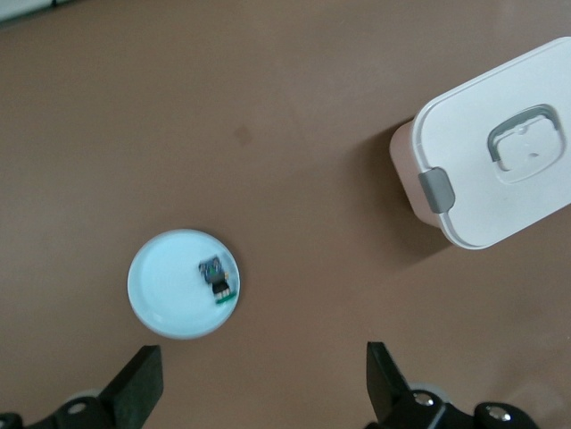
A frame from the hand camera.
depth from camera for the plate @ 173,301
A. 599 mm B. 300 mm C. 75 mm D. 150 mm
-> A
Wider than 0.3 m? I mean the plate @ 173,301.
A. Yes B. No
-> B
